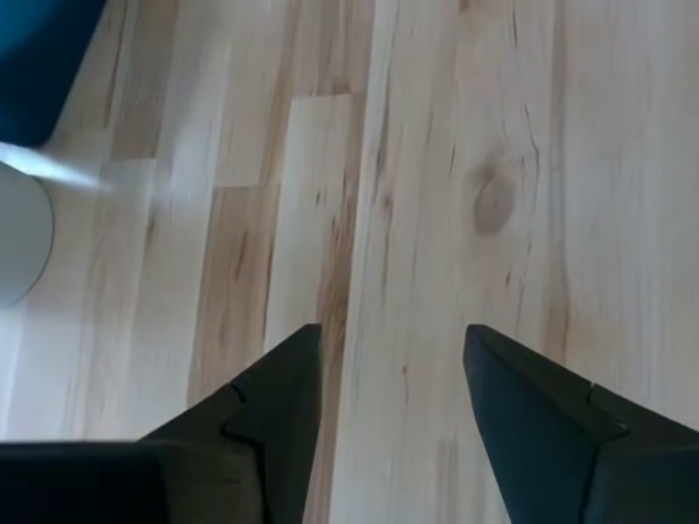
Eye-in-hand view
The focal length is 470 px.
How far does the camera sit from pixel x=329, y=80?

25.7 cm.

From pixel x=385, y=58, how far is pixel x=329, y=80?

3.2 cm.

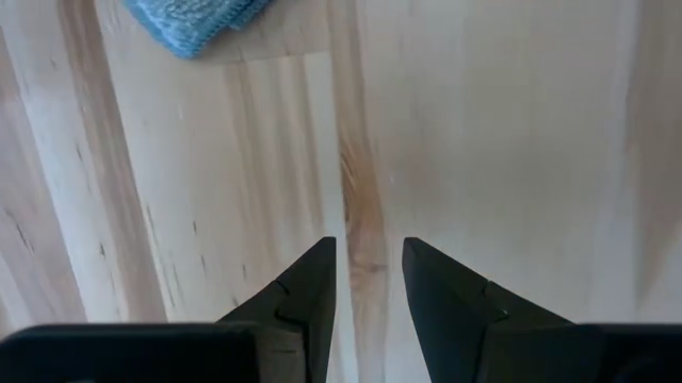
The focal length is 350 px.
How far does the camera sit from pixel x=654, y=206?

11.4 cm.

From pixel x=282, y=280, how far is pixel x=614, y=39?

12.1 cm.

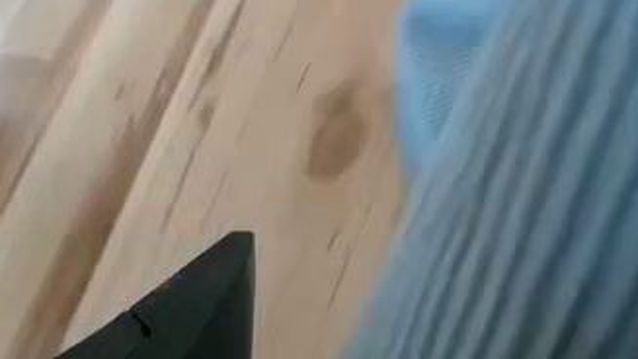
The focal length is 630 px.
How far does the camera sit from pixel x=65, y=147?

23.1 cm.

From pixel x=332, y=26, how far is pixel x=28, y=114?

12.2 cm.

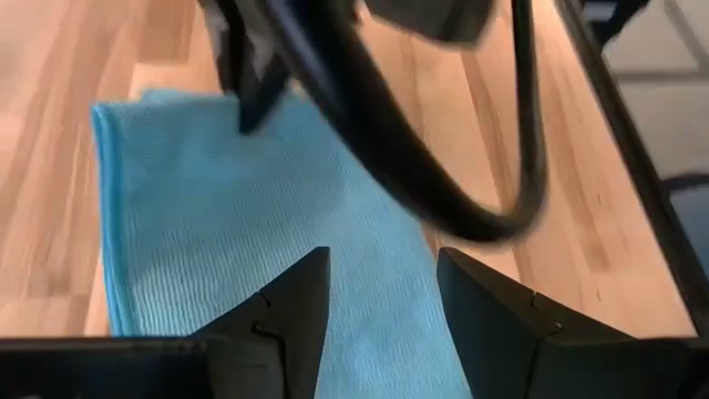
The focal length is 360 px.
How far does the camera sit from pixel x=149, y=248?

17.7 cm.

From pixel x=149, y=248, how far is pixel x=147, y=222?

1.4 cm.

